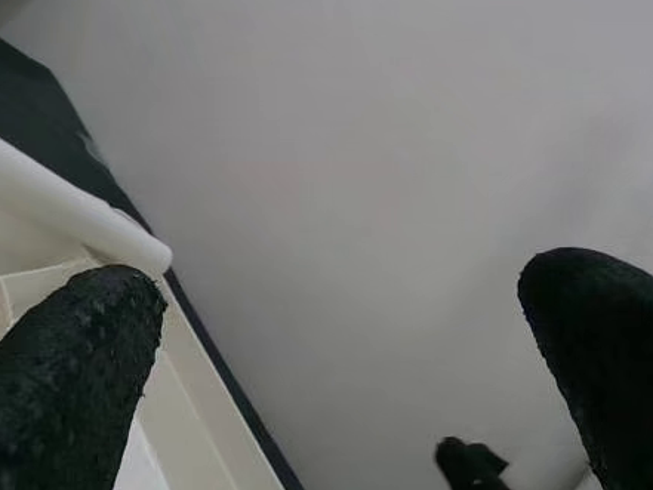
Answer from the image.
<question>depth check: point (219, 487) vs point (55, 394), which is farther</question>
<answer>Point (219, 487)</answer>
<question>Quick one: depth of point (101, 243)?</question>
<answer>31.5 cm</answer>
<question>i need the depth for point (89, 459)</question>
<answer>7.0 cm</answer>
